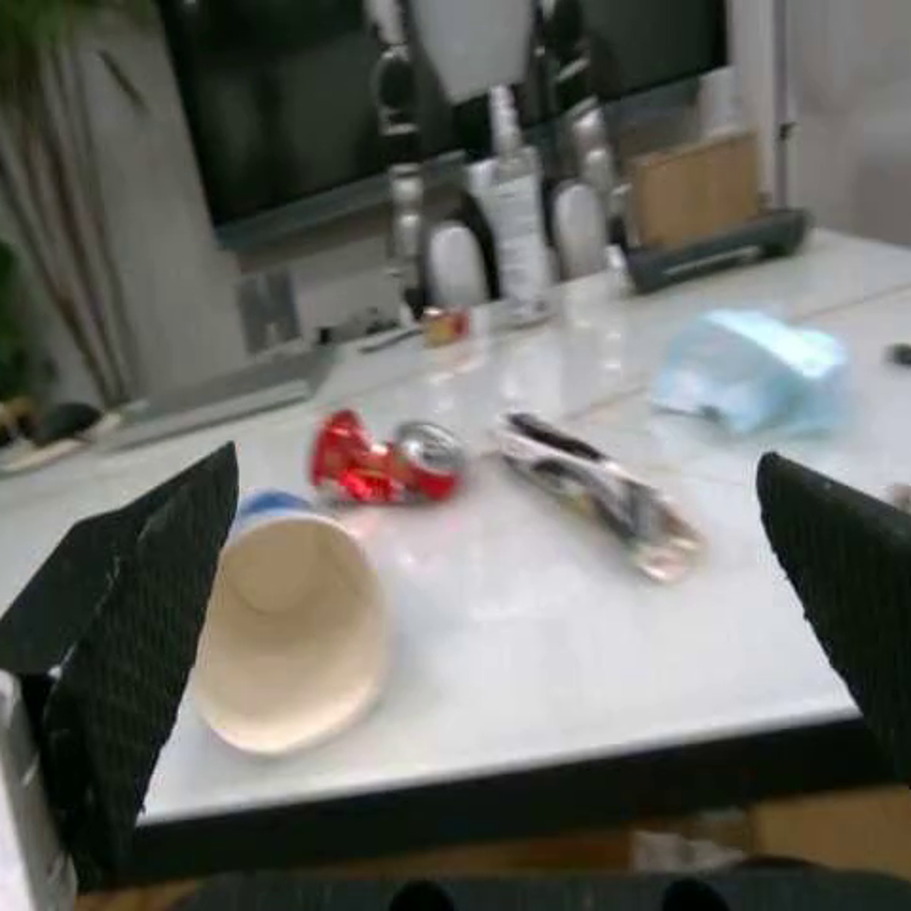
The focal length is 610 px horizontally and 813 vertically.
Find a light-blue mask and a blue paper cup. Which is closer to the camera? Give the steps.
Light-blue mask: pixel (752, 369), depth ≈ 38.9 cm
Blue paper cup: pixel (297, 634), depth ≈ 35.0 cm
Compare the depths: 35.0 < 38.9
Closer to the camera: blue paper cup
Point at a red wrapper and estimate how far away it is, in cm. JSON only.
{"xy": [371, 456], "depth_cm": 46.7}
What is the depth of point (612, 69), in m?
2.21
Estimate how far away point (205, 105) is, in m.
2.34
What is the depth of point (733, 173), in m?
2.08
